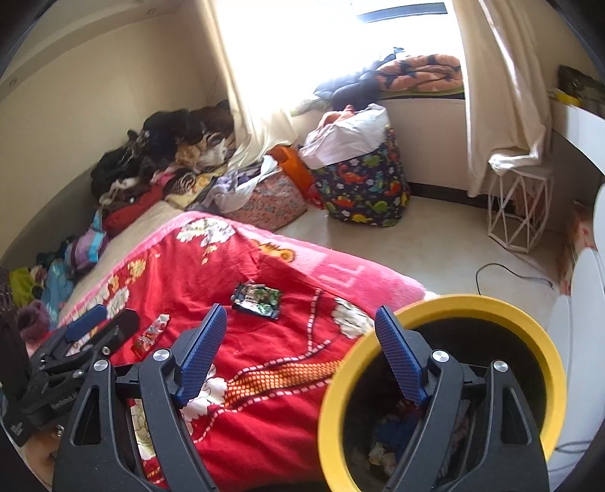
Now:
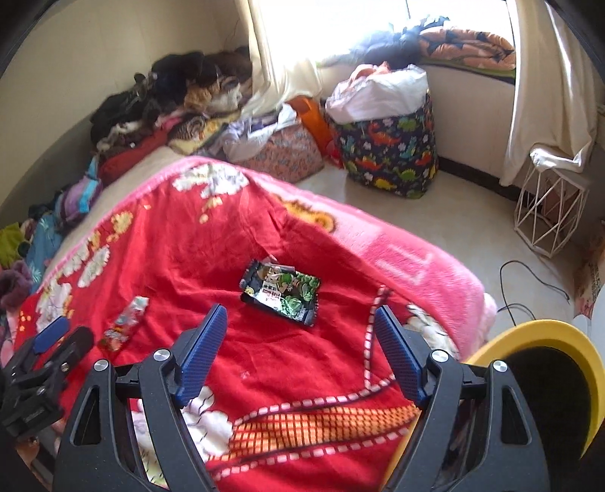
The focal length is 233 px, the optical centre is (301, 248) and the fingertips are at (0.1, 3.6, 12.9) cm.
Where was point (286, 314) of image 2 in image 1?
[260, 313]
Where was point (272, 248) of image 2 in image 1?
[251, 275]
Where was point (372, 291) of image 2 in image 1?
[312, 293]
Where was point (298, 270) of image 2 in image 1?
[267, 286]
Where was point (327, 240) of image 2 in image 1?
[284, 265]
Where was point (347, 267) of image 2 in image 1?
[297, 280]
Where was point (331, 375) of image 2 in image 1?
[288, 345]
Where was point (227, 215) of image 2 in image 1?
[221, 257]
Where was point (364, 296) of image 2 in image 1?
[307, 297]
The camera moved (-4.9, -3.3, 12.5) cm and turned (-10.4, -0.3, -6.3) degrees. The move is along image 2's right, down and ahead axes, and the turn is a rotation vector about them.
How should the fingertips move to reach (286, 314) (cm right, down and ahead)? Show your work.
Same point in image 1: (260, 313)
Lens distortion: small
Corrected for the turn = (260, 313) rotated by (10.4, 0.3, 6.3) degrees = (258, 265)
Shift in y = 265 - 314 = -49 px
Pixels from centre = 265 - 248 = 17 px
Depth = (focal length * move down - pixels from centre * move ahead) / shift = (233 * (-3.3) - 17 * 12.5) / (-49) = (-768.9 - 212.5) / (-49) = -981.4 / (-49) = 20.0 cm
Right of the camera ~ -1.3 cm
Down from the camera ~ 5.9 cm
Offset = (right, down, depth) - fingertips = (-1.3, 5.9, 20.0) - (0.1, 3.6, 12.9) = (-1.4, 2.3, 7.1) cm
If I closed now, would that point be between the fingertips? no
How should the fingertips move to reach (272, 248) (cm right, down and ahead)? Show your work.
Same point in image 1: (251, 275)
Lens distortion: small
Corrected for the turn = (251, 275) rotated by (10.4, 0.3, 6.3) degrees = (252, 227)
Shift in y = 227 - 248 = -21 px
Pixels from centre = 227 - 248 = -21 px
Depth = (focal length * move down - pixels from centre * move ahead) / shift = (233 * (-3.3) - (-21) * 12.5) / (-21) = (-768.9 - (-262.5)) / (-21) = -506.4 / (-21) = 24.1 cm
Right of the camera = (x - centre x) * depth / focal length = (272 - 301) * 24.1 / 233 = -3.0 cm
Down from the camera = (y - centre y) * depth / focal length = (248 - 248) * 24.1 / 233 = 0.0 cm
Offset = (right, down, depth) - fingertips = (-3.0, 0.0, 24.1) - (0.1, 3.6, 12.9) = (-3.1, -3.6, 11.2) cm
If I closed now, would that point be between the fingertips? no
